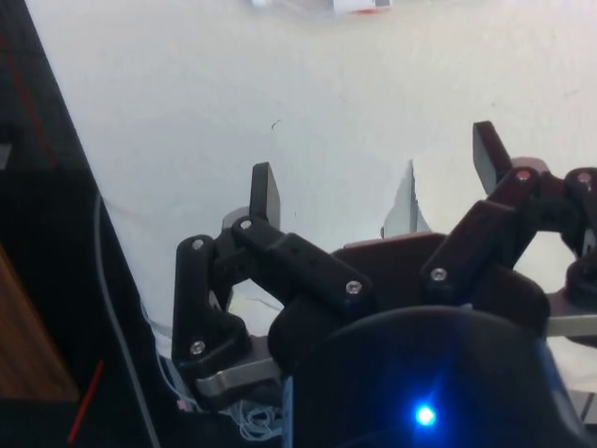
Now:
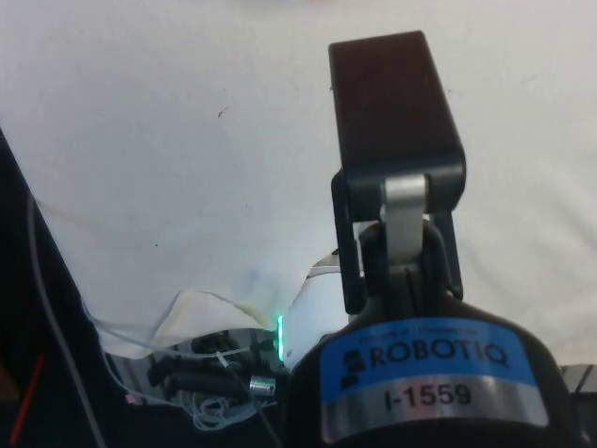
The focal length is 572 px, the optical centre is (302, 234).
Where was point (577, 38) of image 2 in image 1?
out of view
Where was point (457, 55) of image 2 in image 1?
[501, 68]
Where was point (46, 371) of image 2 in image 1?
[105, 375]
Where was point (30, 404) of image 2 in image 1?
[89, 405]
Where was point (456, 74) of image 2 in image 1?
[500, 86]
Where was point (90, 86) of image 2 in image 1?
[157, 98]
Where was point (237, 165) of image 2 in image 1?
[288, 174]
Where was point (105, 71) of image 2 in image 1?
[171, 84]
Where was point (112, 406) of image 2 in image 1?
[164, 411]
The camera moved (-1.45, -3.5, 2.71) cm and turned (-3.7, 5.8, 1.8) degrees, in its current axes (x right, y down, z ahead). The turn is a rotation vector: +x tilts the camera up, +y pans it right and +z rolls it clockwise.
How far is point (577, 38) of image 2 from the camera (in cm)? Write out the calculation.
In image 1: out of view, so can't triangulate
Estimated depth ≈ 52.6 cm
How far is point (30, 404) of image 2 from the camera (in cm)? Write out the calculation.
In image 1: (89, 405)
Lens distortion: small
Corrected for the turn = (89, 405) rotated by (3.7, -5.8, -1.8) degrees = (30, 380)
Parallax in y = 380 - 404 = -24 px
Pixels from centre = 380 - 234 = 146 px
Depth = (focal length · move down - pixels from centre · move ahead) / parallax = (572 · (-3.5) - 146 · 2.71) / (-24) = (-2002 - 395.66) / (-24) = -2397.66 / (-24) = 99.9 cm
